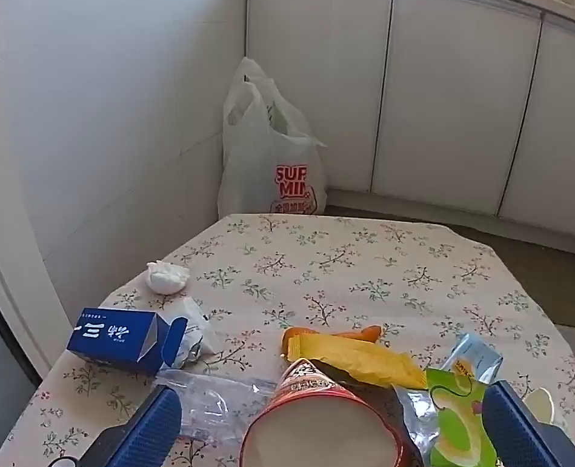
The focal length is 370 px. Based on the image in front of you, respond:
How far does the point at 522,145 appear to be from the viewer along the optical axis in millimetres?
903

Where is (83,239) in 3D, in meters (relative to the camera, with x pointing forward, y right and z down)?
(0.568, -0.348, -0.001)

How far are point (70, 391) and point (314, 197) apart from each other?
0.817 m

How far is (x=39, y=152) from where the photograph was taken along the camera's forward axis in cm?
44.8

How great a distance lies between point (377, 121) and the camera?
3.335 feet

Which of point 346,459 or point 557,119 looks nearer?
point 346,459

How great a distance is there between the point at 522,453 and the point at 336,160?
3.554ft

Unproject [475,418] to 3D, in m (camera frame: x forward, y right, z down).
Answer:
(0.254, 0.155, 0.151)

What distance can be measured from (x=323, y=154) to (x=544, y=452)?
1.093 meters

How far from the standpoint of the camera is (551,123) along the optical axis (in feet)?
2.755

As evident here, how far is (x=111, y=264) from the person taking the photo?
25.43 inches

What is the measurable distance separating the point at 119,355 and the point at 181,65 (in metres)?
0.655

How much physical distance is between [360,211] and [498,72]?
0.610 m

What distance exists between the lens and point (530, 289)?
0.864 metres

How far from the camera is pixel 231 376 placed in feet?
1.165

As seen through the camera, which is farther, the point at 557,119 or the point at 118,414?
the point at 557,119

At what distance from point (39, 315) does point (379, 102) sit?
94.7cm

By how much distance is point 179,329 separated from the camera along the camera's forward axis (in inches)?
13.55

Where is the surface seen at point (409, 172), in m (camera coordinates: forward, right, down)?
(1.066, 0.357, -0.188)

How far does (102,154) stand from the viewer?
58.6 cm

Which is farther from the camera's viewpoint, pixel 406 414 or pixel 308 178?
pixel 308 178

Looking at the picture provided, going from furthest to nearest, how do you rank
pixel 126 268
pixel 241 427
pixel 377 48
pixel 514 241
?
pixel 514 241, pixel 377 48, pixel 126 268, pixel 241 427

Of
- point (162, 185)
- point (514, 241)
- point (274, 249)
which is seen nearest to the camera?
point (274, 249)
